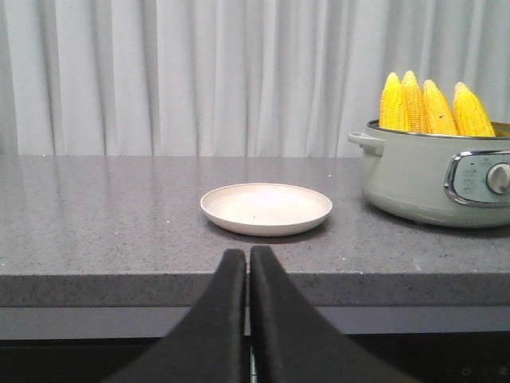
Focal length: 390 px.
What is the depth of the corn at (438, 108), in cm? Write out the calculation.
True size ≈ 4.3 cm
Edge pixels: (425, 112), (450, 105)
Size in pixels = √((450 − 425)² + (112 − 105)²) = 26 px
Depth = focal length × true size / size in pixels = 390 × 4.3 / 26 = 64.5 cm
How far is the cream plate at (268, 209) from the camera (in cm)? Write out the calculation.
True size ≈ 18.7 cm
Edge pixels: (201, 209), (331, 209)
Size in pixels = 331 − 201 = 130 px
Depth = focal length × true size / size in pixels = 390 × 18.7 / 130 = 56.1 cm
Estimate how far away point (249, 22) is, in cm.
97.8
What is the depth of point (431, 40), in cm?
97.7
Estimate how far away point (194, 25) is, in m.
0.98
